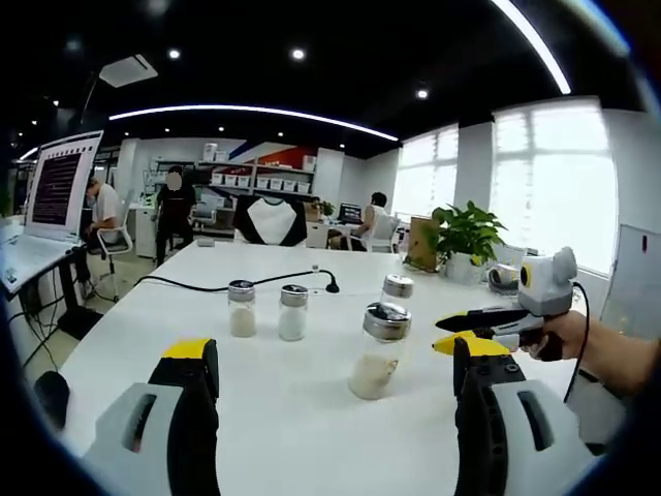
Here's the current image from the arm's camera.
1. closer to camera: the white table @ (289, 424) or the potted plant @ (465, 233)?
Between the white table @ (289, 424) and the potted plant @ (465, 233), the one more in the foreground is the white table.
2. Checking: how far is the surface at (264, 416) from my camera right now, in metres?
The surface at (264, 416) lies at roughly 0.169 metres from the camera.
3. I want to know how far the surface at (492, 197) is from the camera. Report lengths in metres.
Along the camera's viewing axis, the surface at (492, 197) is 2.092 metres out.
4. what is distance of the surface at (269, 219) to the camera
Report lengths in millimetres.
In camera coordinates, the surface at (269, 219) has a depth of 1241 millimetres.
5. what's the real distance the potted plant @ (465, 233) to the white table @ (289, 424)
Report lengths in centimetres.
Taking depth into account, the potted plant @ (465, 233) and the white table @ (289, 424) are 87.5 centimetres apart.
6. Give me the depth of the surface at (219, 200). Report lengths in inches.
The surface at (219, 200) appears at a camera distance of 167.5 inches.
